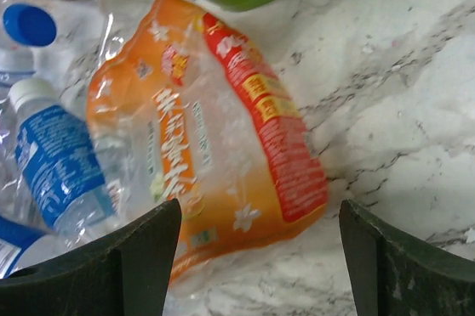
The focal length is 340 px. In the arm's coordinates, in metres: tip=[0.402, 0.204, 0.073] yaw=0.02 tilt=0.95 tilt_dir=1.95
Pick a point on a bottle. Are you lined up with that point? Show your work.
Bottle: pixel (58, 163)
Going straight down, the gripper lands at: (258, 209)
Error right in the picture ≈ -0.142 m
Error up in the picture ≈ 0.023 m
Picture right, in the arm's axes = (cos(yaw), sin(yaw)) = (cos(0.02), sin(0.02)) = (1.000, 0.020)
Picture up, in the arm's axes = (-sin(yaw), cos(yaw)) = (-0.020, 1.000)
Move = error right · picture right + error up · picture up = -0.142 · (1.000, 0.020) + 0.023 · (-0.020, 1.000) = (-0.142, 0.020) m
Target = tip + move = (0.402, 0.204) + (-0.142, 0.020) = (0.260, 0.224) m
Length of the move = √((-0.142)² + 0.020²) = 0.143 m
Lined up (within 0.02 m)? 0.143 ≥ 0.02, so no
